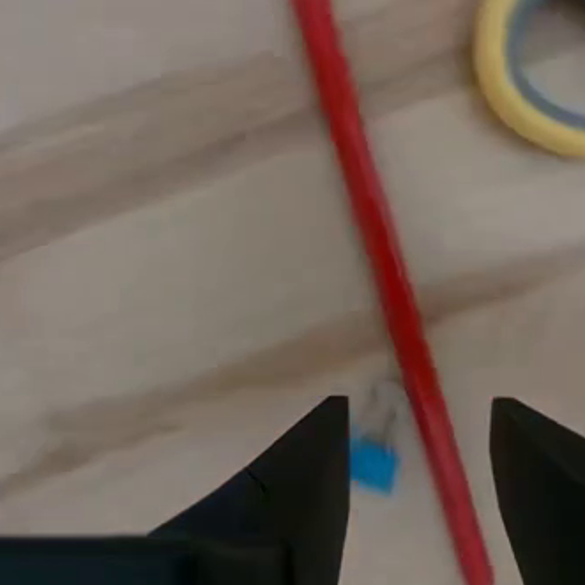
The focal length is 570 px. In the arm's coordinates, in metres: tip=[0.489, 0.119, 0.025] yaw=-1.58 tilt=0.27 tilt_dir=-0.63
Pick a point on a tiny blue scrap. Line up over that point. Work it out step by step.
Tiny blue scrap: pixel (372, 456)
Where the gripper would land: (392, 387)
Offset right in the picture ≈ -0.005 m
Offset up in the picture ≈ -0.016 m
Picture right, in the arm's axes = (cos(yaw), sin(yaw)) = (cos(-1.58), sin(-1.58)) = (-0.009, -1.000)
Picture up, in the arm's axes = (-sin(yaw), cos(yaw)) = (1.000, -0.009)
Move = offset right × picture right + offset up × picture up = -0.005 × (-0.009, -1.000) + (-0.016) × (1.000, -0.009) = (-0.016, 0.005) m
New position = tip + move = (0.489, 0.119) + (-0.016, 0.005) = (0.473, 0.124) m
Length of the move = √((-0.016)² + 0.005²) = 0.017 m
Lined up before moving (within 0.02 m)? 0.017 < 0.02, so yes
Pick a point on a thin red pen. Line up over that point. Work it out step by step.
Thin red pen: pixel (478, 573)
Where the gripper would land: (392, 387)
Offset right in the picture ≈ 0.022 m
Offset up in the picture ≈ -0.048 m
Picture right, in the arm's axes = (cos(yaw), sin(yaw)) = (cos(-1.58), sin(-1.58)) = (-0.009, -1.000)
Picture up, in the arm's axes = (-sin(yaw), cos(yaw)) = (1.000, -0.009)
Move = offset right × picture right + offset up × picture up = 0.022 × (-0.009, -1.000) + (-0.048) × (1.000, -0.009) = (-0.048, -0.022) m
New position = tip + move = (0.489, 0.119) + (-0.048, -0.022) = (0.441, 0.097) m
Length of the move = √((-0.048)² + (-0.022)²) = 0.053 m
Lined up before moving (within 0.02 m)? 0.053 ≥ 0.02, so no
